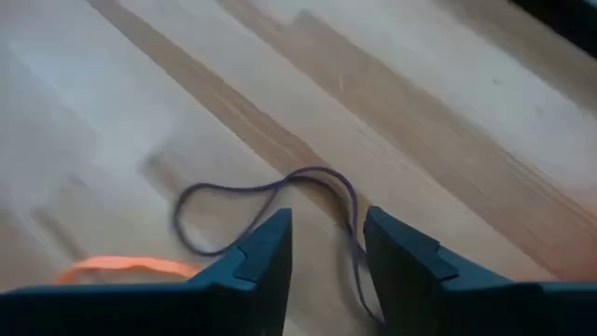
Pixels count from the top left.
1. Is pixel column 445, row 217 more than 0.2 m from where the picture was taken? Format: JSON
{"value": false}
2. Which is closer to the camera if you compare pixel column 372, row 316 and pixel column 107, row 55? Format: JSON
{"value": "pixel column 372, row 316"}
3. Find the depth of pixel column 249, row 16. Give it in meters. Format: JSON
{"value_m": 0.154}
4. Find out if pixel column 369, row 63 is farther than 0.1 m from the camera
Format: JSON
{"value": true}
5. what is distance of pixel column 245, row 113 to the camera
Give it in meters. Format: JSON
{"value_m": 0.145}
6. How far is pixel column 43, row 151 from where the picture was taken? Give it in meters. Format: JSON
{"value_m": 0.144}
